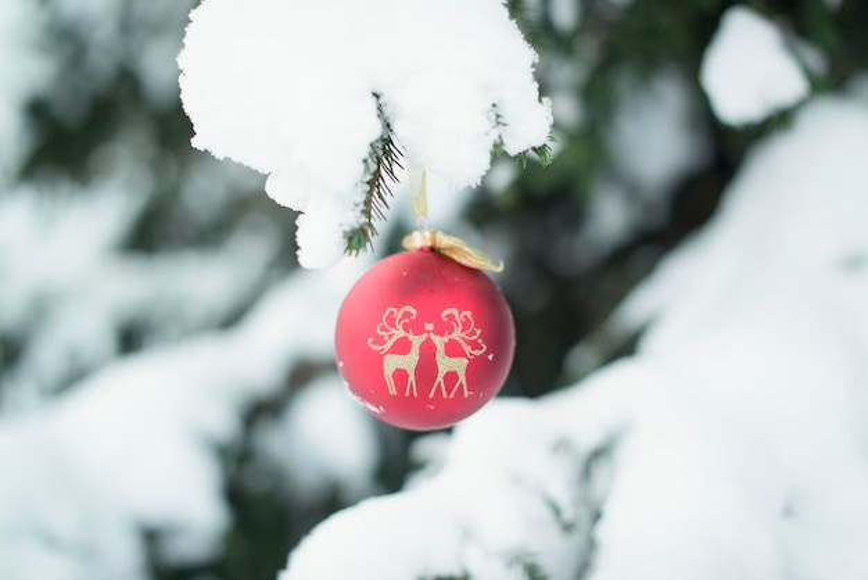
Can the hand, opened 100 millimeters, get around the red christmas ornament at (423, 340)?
Yes.
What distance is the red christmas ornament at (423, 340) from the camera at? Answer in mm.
Approx. 426 millimeters.
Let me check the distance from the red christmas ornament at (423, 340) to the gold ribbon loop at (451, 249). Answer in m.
Approx. 0.055 meters.
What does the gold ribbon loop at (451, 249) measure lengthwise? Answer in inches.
Approx. 1.8 inches.
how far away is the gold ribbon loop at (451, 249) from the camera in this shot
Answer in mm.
Approx. 461 millimeters.
